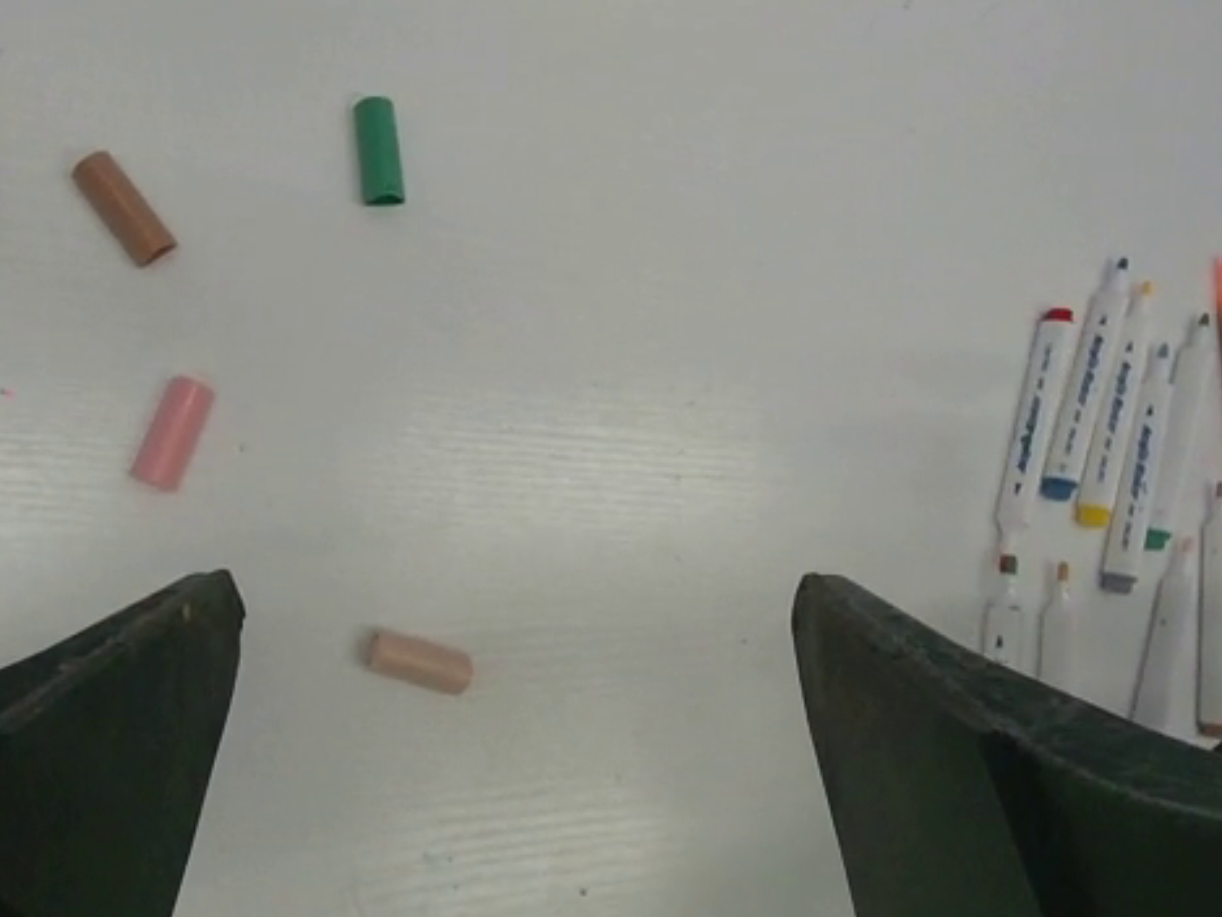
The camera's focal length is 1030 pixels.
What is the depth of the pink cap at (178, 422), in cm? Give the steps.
Physical size ≈ 3.2 cm
Edges: (150, 488), (196, 380)
Apparent size = √((196 − 150)² + (488 − 380)²) = 117 px
Depth = focal length × physical size ÷ apparent size = 1030 × 3.2 ÷ 117 = 28.2 cm
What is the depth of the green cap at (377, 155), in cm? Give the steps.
Physical size ≈ 3.3 cm
Edges: (371, 96), (383, 205)
Apparent size = √((383 − 371)² + (205 − 96)²) = 110 px
Depth = focal length × physical size ÷ apparent size = 1030 × 3.3 ÷ 110 = 30.9 cm
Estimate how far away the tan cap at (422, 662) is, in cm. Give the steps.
Physical size ≈ 3.6 cm
Edges: (359, 644), (474, 678)
Apparent size = √((474 − 359)² + (678 − 644)²) = 120 px
Depth = focal length × physical size ÷ apparent size = 1030 × 3.6 ÷ 120 = 30.9 cm
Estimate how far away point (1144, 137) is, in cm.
44.6
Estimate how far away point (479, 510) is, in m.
0.317
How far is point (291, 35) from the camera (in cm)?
30.1
